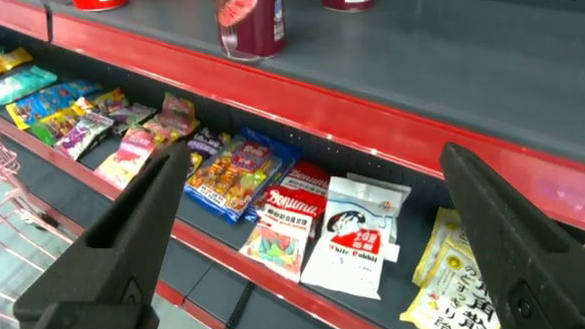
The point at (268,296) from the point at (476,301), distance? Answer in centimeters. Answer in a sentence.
From the point at (268,296) to the point at (476,301) it is 58.7cm.
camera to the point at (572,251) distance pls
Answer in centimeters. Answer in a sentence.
The point at (572,251) has a depth from the camera of 7.8cm.
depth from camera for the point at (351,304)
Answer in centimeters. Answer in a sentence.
As far as I can tell, the point at (351,304) is 56.0cm from the camera.
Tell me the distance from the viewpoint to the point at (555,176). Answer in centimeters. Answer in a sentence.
Measured from the camera, the point at (555,176) is 22.0cm away.
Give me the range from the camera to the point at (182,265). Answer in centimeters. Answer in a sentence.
The z-distance from the camera to the point at (182,265) is 104.3cm.
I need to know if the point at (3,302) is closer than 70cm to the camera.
no
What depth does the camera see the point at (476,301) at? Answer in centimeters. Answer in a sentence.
From the viewpoint of this photo, the point at (476,301) is 54.5cm away.
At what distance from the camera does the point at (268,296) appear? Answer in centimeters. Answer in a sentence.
The camera is separated from the point at (268,296) by 96.4cm.
